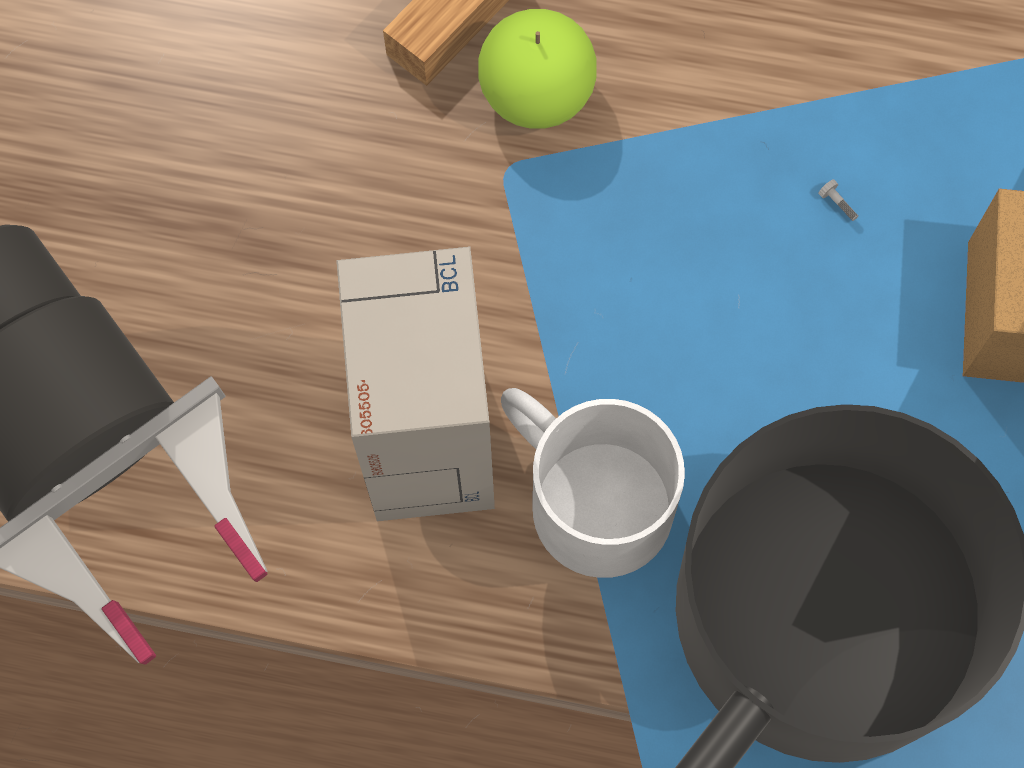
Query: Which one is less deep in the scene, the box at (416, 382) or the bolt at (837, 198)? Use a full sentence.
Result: In the comparison between the box at (416, 382) and the bolt at (837, 198), the closer to the camera is the box.
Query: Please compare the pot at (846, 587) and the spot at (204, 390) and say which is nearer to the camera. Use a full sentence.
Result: Of the pot at (846, 587) and the spot at (204, 390), the shallower in depth is the spot at (204, 390).
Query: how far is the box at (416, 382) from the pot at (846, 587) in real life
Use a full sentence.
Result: From the pot at (846, 587) to the box at (416, 382) it is 11.1 inches.
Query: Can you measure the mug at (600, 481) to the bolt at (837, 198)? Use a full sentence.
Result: A string stretched from the mug at (600, 481) to the bolt at (837, 198) would measure 8.5 inches.
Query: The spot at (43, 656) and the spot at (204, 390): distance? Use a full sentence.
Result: The Euclidean distance from the spot at (43, 656) to the spot at (204, 390) measures 39.5 inches.
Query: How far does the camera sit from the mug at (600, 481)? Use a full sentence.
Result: Looking through the camera, the mug at (600, 481) is about 41.0 inches away.
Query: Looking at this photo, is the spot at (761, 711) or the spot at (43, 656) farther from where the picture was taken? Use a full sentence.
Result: Of the spot at (761, 711) and the spot at (43, 656), the one farther from the camera is the spot at (43, 656).
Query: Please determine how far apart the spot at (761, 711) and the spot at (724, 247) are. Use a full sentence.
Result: The straight-line distance between the spot at (761, 711) and the spot at (724, 247) is 11.6 inches.
